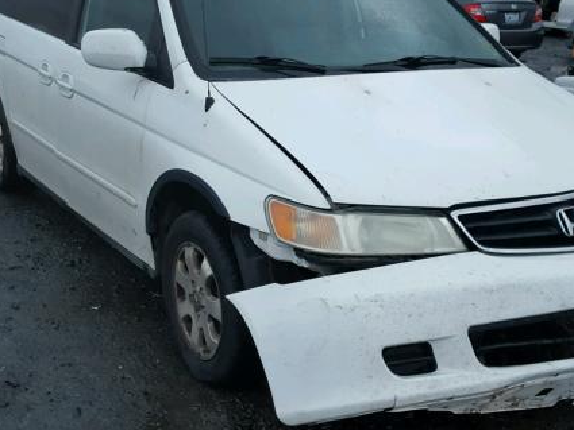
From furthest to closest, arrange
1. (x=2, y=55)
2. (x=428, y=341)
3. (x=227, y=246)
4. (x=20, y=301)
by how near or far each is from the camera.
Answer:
(x=2, y=55) > (x=20, y=301) > (x=227, y=246) > (x=428, y=341)

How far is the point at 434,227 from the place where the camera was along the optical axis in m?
2.74

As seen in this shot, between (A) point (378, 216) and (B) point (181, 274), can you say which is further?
(B) point (181, 274)

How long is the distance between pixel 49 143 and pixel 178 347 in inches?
66.6

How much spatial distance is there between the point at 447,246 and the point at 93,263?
261 cm

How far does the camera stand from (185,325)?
3490 millimetres

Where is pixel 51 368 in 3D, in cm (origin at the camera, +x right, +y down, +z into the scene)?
(-98, 64, 363)

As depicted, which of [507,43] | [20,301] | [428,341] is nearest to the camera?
[428,341]

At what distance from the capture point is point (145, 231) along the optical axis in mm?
3678

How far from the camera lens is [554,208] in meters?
2.86

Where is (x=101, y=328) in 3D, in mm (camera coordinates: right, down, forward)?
(-854, 524, 4021)

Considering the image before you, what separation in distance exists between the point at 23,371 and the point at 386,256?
1735mm

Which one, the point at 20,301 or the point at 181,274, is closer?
the point at 181,274

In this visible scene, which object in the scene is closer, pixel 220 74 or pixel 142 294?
pixel 220 74

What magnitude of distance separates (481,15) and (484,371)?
37.8ft

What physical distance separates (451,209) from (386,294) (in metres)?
0.39

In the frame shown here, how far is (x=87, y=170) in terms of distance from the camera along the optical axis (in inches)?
166

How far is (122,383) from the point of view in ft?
11.5

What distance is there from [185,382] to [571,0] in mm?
18468

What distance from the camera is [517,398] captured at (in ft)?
8.90

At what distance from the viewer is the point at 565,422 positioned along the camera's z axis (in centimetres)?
321

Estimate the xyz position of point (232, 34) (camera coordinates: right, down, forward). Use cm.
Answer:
(-22, -75, 356)

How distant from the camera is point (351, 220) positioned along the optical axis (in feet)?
8.89
